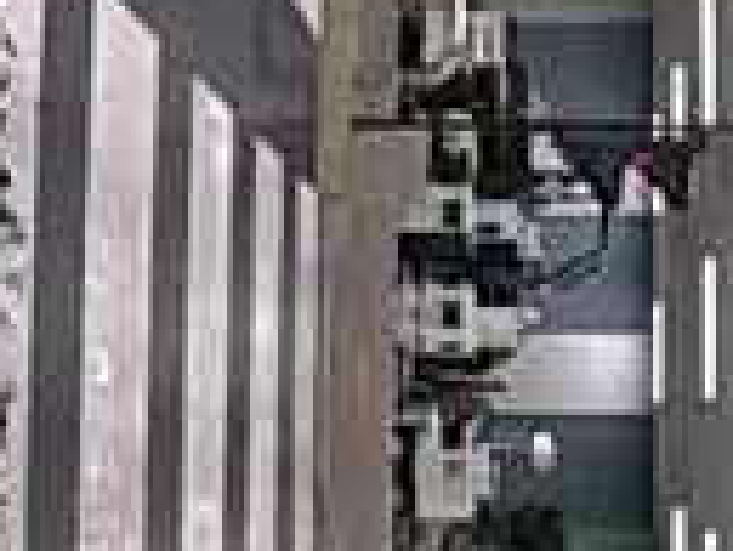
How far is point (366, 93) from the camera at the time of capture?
6.849 meters

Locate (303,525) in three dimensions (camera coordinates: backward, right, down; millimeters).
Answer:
(-6041, -315, 1239)

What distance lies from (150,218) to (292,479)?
2447 mm

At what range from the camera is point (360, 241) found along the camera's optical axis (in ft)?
23.516

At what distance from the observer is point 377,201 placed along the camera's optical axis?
6.765m

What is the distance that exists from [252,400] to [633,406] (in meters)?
9.322

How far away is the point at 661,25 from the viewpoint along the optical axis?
13662mm

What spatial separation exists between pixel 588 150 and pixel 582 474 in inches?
307.67

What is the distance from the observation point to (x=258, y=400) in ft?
16.746

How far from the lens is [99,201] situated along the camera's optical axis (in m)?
3.251

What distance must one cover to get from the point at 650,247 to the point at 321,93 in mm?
8192

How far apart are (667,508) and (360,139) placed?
8.009m

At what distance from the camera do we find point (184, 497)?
4.027m

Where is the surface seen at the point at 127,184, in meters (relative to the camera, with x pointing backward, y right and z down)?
(-3.493, -0.682, -0.256)

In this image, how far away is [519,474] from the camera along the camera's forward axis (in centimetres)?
1376.5

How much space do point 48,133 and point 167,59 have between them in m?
1.028

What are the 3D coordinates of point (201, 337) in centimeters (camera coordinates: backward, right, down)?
(-424.9, -57.5, 21.9)

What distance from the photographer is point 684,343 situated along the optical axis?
40.068ft
